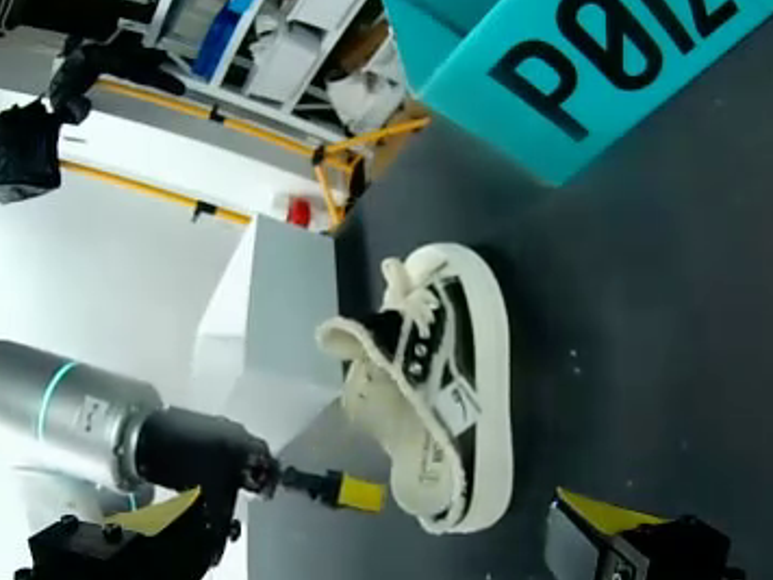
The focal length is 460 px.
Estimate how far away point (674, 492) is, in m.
0.223
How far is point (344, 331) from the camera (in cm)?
34.8
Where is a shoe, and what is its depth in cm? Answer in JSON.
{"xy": [426, 387], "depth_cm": 33.9}
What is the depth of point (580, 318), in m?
0.318
